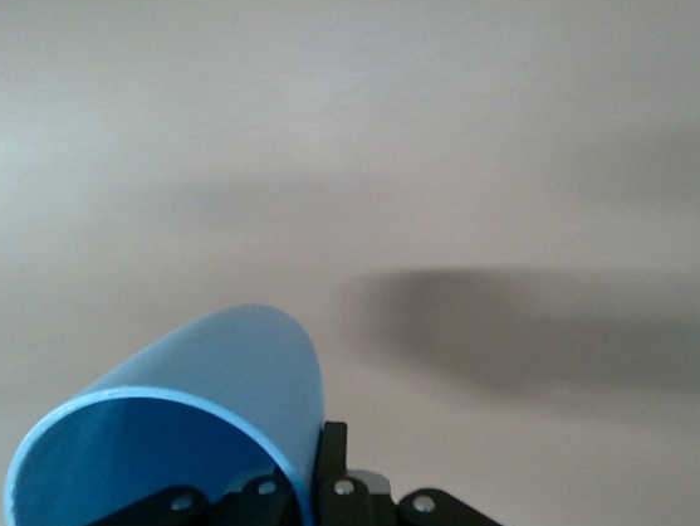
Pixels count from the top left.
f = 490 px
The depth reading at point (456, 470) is twenty-nine centimetres.
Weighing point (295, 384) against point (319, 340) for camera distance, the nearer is point (295, 384).
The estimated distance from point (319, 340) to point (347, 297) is four centimetres.
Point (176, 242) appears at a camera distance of thirty-three centimetres.
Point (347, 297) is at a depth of twenty-nine centimetres.
